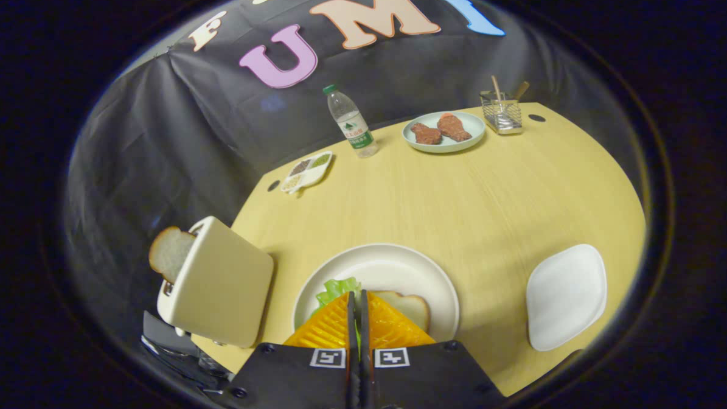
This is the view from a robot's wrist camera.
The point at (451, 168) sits 359 millimetres from the camera.
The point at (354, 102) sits 671 millimetres from the camera.
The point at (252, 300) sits 253 millimetres from the camera.
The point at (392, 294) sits 201 millimetres from the camera.
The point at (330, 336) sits 80 millimetres from the camera.
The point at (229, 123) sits 707 millimetres from the camera.
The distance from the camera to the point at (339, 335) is 81 millimetres.
